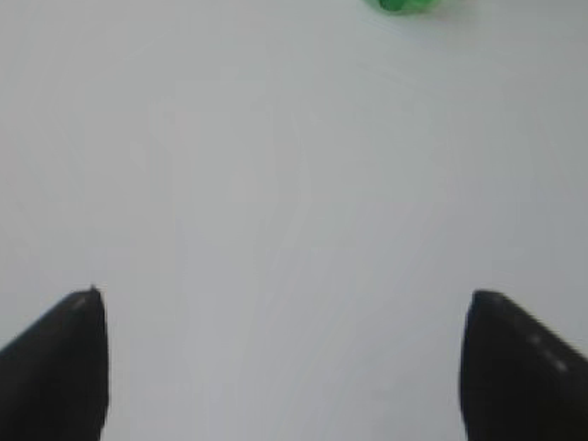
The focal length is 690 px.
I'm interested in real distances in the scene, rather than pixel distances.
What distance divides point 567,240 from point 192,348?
213 mm

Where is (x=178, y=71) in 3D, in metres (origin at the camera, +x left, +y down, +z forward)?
(0.077, -0.100, 0.457)

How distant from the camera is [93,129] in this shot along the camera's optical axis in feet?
1.392

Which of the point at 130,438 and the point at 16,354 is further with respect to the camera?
the point at 130,438

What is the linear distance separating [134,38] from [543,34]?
290 millimetres

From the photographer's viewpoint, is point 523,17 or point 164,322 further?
point 523,17

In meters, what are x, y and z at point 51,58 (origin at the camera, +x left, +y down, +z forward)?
(0.163, -0.109, 0.455)

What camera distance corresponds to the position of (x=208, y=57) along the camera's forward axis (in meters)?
0.465

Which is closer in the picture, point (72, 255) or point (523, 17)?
point (72, 255)

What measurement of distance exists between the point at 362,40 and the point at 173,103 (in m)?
0.144

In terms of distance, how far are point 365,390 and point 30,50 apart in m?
0.311

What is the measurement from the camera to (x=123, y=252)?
37.7 cm

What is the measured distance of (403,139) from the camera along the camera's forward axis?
43.3cm

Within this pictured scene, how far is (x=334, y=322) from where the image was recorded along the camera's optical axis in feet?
1.187

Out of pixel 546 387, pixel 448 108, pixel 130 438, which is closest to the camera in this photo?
pixel 546 387

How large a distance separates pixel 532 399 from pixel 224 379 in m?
0.261

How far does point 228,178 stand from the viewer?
40.9 centimetres

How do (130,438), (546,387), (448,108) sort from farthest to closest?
1. (448,108)
2. (130,438)
3. (546,387)

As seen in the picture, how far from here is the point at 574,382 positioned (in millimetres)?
91

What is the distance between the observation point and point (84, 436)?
109 millimetres

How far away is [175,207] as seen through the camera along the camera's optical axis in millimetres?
395

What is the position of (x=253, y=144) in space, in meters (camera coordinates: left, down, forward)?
(0.025, -0.047, 0.425)

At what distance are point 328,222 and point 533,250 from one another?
0.113 meters
